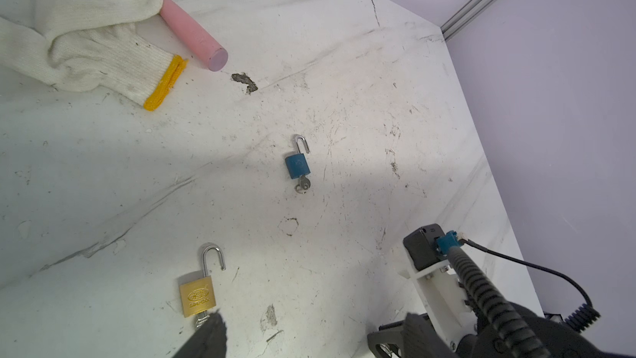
In a copy of this image mirrored left-to-right, is the brass padlock near <198, 294> to the left or right of the blue padlock near <297, 165>? Return JSON.

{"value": "right"}

To get the brass padlock near <198, 294> sliding toward the blue padlock near <297, 165>, which side of it do I hit, left or right, camera view? Return JSON.

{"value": "left"}

